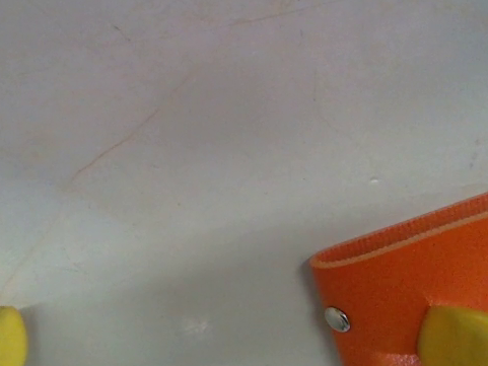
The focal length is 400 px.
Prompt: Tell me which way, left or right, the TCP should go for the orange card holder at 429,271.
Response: Right.

